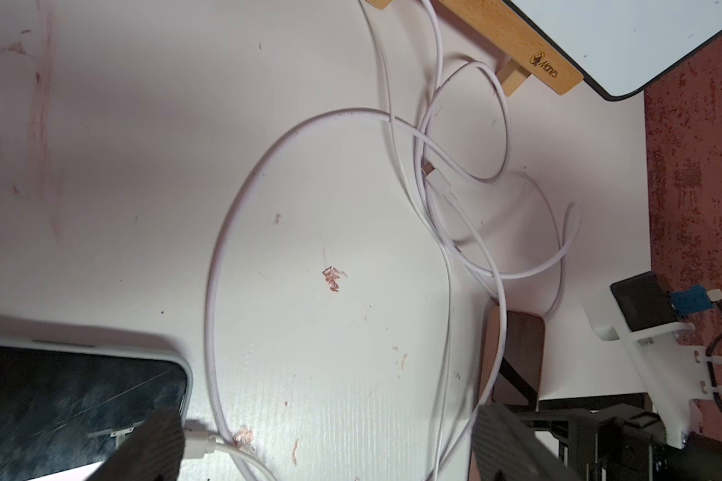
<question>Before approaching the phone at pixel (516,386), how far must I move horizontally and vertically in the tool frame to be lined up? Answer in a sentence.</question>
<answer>It's 157 mm to the right and 173 mm down in the gripper's frame.</answer>
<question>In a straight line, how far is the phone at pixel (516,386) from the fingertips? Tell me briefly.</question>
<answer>Estimated at 279 mm.</answer>
